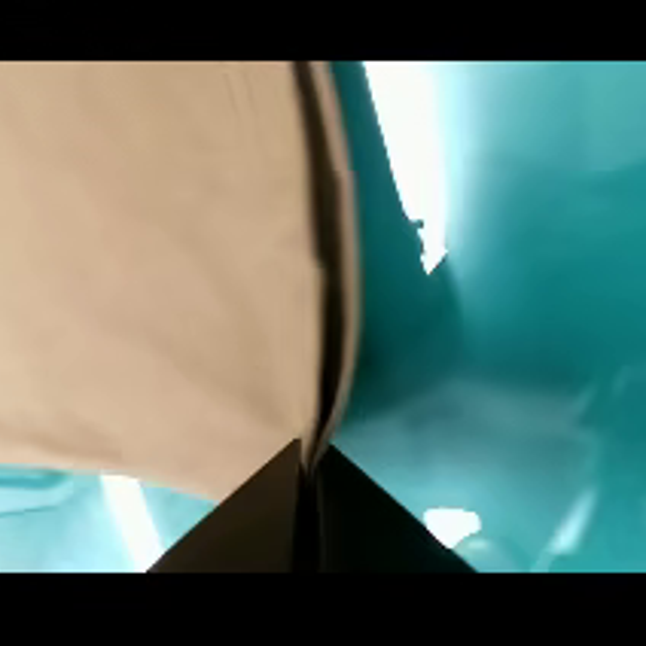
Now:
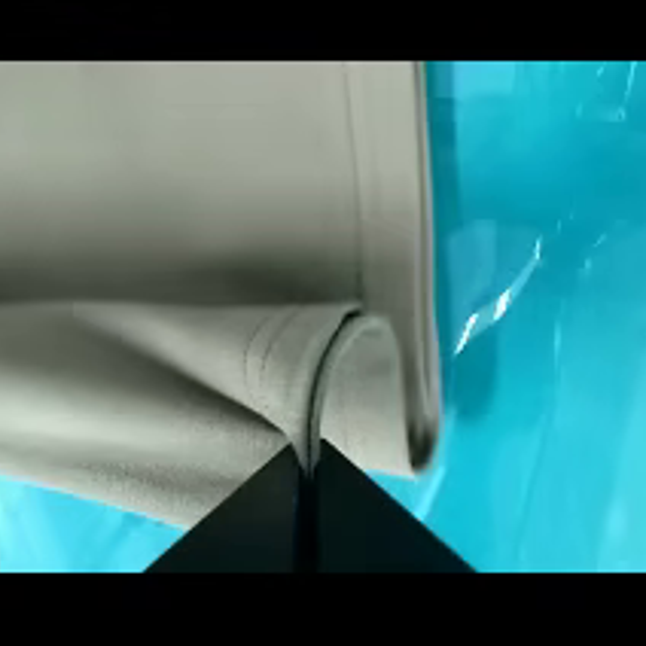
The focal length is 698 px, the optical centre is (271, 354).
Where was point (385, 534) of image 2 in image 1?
on the gripper
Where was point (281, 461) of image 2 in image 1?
on the gripper
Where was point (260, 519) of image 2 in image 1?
on the gripper
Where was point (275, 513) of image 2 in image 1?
on the gripper
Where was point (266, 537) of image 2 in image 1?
on the gripper
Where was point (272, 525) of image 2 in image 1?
on the gripper
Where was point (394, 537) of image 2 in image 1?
on the gripper
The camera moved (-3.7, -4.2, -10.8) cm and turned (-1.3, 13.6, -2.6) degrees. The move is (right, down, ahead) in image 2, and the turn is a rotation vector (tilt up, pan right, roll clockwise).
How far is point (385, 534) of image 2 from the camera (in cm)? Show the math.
In image 1: it moves with the camera, so can't triangulate
Depth by eye ≈ 11.7 cm
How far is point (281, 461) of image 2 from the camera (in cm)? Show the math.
In image 1: it moves with the camera, so can't triangulate
Depth by eye ≈ 15.2 cm
